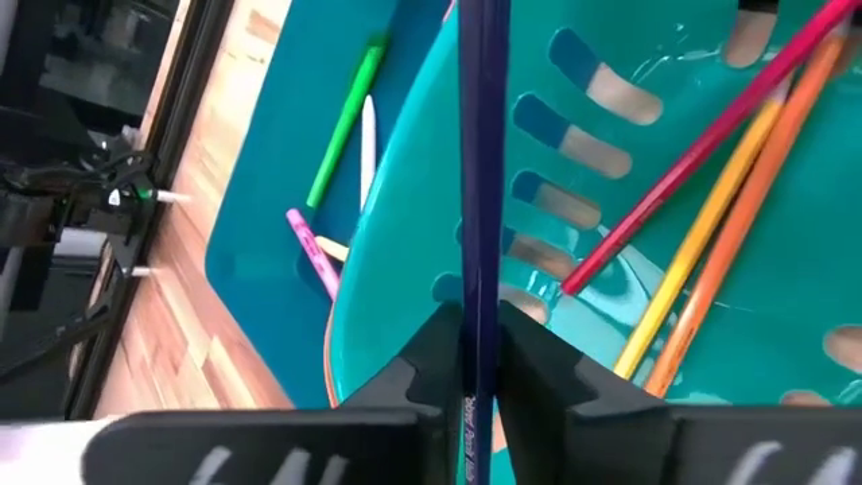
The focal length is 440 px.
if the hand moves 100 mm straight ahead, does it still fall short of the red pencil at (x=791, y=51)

no

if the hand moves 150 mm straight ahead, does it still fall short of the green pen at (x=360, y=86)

yes

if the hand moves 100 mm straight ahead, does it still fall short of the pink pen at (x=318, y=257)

yes

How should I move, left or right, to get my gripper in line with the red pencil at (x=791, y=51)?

right

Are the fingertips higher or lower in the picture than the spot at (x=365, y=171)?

The fingertips are lower in the picture.

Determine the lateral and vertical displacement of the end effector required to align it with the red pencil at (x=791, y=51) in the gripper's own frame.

Shift 113 mm to the right and 65 mm up.

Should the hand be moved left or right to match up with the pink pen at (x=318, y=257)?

Pretty sure it's left.

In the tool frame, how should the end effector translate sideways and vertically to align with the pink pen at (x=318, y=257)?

Aligning the claw with the pink pen at (x=318, y=257) in the end effector's frame takes 96 mm to the left and 62 mm down.

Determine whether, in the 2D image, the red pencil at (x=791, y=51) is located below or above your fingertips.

The red pencil at (x=791, y=51) appears above the fingertips in the 2D image.

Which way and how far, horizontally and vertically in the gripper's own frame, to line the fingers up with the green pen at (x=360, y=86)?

To center the green pen at (x=360, y=86) on the tool axis, the gripper moves 67 mm to the left and 51 mm up.

